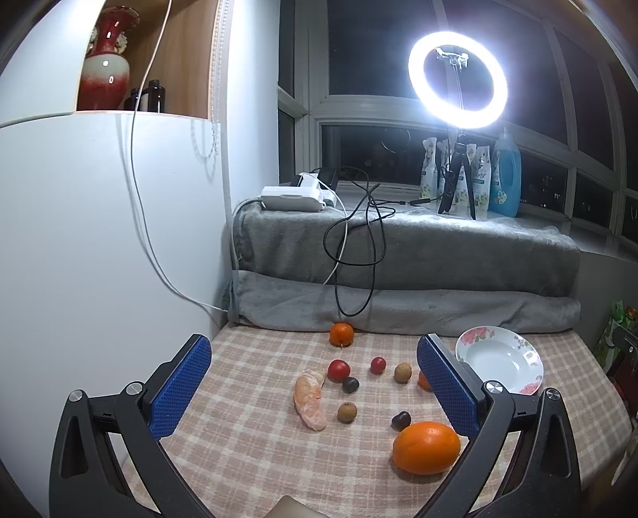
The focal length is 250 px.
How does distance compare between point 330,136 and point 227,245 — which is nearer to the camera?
point 227,245

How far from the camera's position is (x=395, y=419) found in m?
0.250

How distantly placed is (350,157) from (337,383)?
1.064 m

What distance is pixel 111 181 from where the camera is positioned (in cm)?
19.8

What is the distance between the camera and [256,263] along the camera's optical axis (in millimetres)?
494

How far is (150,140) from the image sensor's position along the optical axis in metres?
0.245

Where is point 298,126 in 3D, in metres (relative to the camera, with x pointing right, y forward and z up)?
(-0.070, 1.010, 0.642)

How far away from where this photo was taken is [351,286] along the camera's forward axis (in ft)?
1.553

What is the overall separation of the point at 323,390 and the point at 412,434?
0.157 m

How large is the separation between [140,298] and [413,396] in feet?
1.314

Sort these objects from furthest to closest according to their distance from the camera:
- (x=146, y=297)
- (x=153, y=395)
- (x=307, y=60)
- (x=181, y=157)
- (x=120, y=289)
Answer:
(x=307, y=60) > (x=181, y=157) > (x=146, y=297) > (x=120, y=289) > (x=153, y=395)

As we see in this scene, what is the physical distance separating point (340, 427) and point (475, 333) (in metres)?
0.290

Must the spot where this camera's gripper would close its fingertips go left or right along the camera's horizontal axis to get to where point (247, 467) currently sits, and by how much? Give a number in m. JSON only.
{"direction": "left", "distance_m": 0.075}

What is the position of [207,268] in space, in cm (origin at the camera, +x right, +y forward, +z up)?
(-19.6, 42.5, -0.8)

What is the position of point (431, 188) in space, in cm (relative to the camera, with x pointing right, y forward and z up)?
(39.0, 72.4, 25.4)

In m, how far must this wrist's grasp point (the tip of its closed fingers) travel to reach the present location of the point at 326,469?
0.207

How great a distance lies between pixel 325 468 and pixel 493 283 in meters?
0.452

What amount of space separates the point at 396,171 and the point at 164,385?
4.030 feet

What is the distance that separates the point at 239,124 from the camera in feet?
1.488

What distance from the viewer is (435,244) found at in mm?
408

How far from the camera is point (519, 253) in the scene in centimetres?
36.9

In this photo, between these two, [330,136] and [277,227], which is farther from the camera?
[330,136]

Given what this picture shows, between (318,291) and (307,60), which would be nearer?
(318,291)

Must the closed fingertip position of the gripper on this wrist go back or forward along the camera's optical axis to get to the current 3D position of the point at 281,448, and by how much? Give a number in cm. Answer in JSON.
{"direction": "forward", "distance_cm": 9.8}

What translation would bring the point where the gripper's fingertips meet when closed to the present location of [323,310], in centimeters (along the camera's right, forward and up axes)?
(1.7, 31.3, -4.9)

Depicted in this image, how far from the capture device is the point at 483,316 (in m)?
0.394

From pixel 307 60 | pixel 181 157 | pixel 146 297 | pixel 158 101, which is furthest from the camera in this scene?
pixel 307 60
